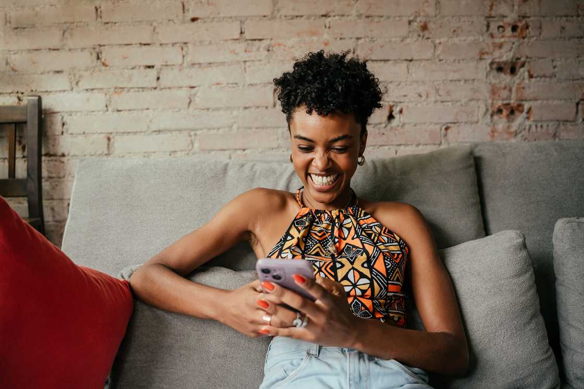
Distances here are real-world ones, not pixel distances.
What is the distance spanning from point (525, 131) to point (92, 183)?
5.71ft

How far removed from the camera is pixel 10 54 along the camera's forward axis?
1.68 meters

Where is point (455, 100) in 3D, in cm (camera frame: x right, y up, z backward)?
(70, 40, -170)

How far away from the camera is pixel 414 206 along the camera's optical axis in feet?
4.29

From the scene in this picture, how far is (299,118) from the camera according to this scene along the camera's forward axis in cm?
108

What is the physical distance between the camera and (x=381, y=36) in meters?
1.67

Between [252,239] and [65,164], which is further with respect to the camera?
[65,164]

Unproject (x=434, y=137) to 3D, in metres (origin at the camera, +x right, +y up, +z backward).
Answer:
(0.62, 0.25, -1.72)

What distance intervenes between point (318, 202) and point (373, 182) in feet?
0.94

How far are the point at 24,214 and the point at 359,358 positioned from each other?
5.41 feet

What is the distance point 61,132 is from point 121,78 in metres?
0.35

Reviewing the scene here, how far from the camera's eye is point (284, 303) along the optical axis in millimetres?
800

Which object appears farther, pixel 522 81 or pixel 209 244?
pixel 522 81

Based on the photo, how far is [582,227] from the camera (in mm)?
1071

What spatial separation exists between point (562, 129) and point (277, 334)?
5.24 ft

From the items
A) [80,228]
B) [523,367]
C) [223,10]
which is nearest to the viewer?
[523,367]

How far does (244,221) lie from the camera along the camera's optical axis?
116 cm

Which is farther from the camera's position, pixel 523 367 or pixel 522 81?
pixel 522 81

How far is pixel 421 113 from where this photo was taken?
1.71 m

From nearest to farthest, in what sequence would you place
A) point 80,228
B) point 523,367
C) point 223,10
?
point 523,367 < point 80,228 < point 223,10

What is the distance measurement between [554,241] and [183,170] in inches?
44.8

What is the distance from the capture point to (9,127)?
5.46ft

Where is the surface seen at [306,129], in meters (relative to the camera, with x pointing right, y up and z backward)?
(0.04, 0.17, -1.06)
